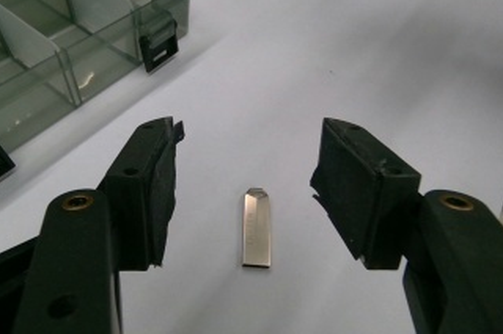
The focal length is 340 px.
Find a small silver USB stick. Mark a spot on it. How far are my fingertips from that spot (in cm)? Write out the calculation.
Where the fingertips would meet: at (256, 152), depth ≈ 11.2 cm
Small silver USB stick: at (255, 229), depth ≈ 15.9 cm
Forward = object depth - fingertip depth = 15.9 - 11.2 = 4.7 cm
Right of the fingertips ≈ 0.4 cm
Down from the fingertips ≈ 3.7 cm
Total distance = sqrt(forward^2 + right^2 + down^2) = sqrt(4.7^2 + 0.4^2 + 3.7^2) = 6.0 cm
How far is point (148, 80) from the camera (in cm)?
21.3
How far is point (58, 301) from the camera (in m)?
0.04
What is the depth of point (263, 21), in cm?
26.2
